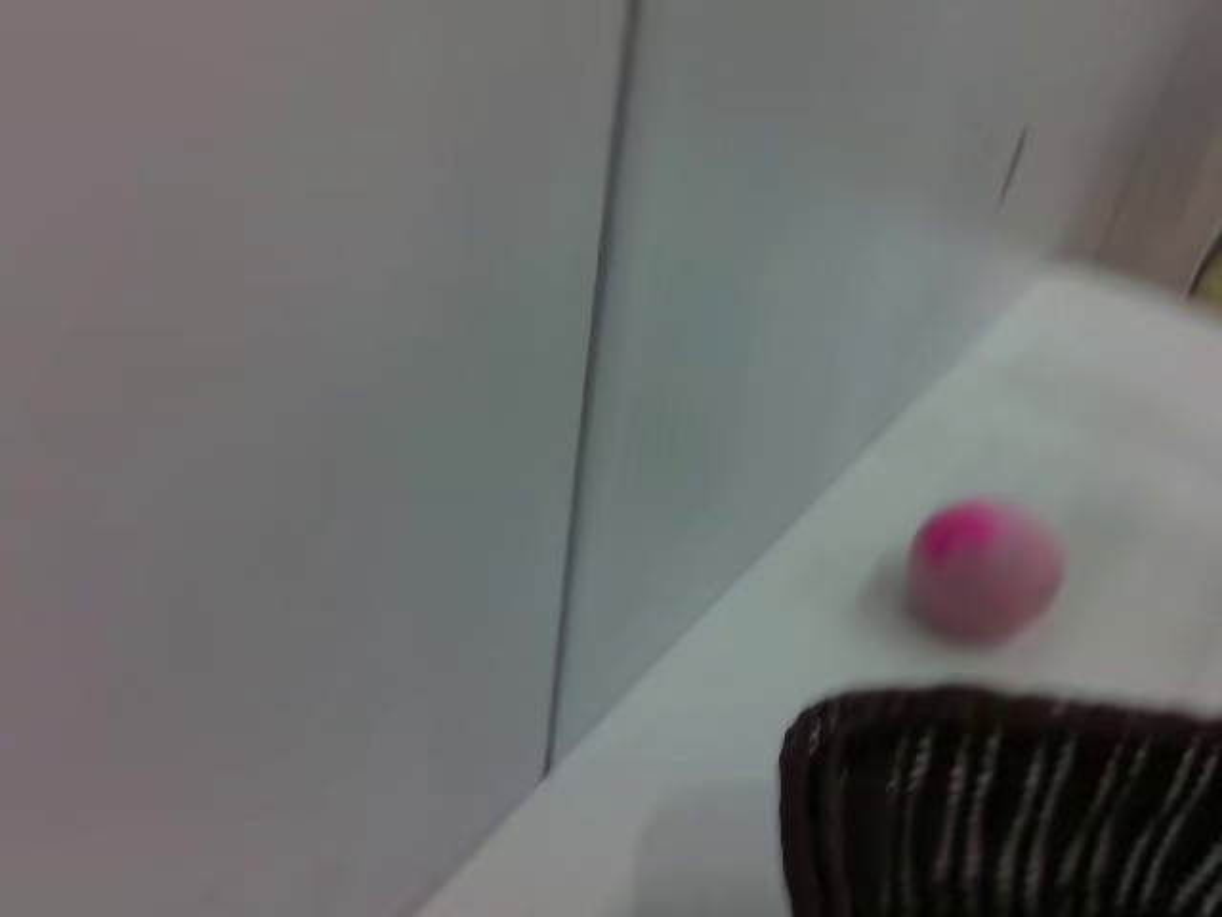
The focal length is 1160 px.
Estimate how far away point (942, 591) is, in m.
0.517
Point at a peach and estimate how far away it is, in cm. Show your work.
Pixel: (984, 566)
Opposite edges: (949, 636), (1015, 505)
Span in pixels = √((1015 - 949)² + (636 - 505)²) = 147 px
True span ≈ 6.6 cm
Depth = focal length × true span / span in pixels = 1160 × 6.6 / 147 = 52.1 cm
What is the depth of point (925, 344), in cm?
65.3
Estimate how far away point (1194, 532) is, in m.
0.627
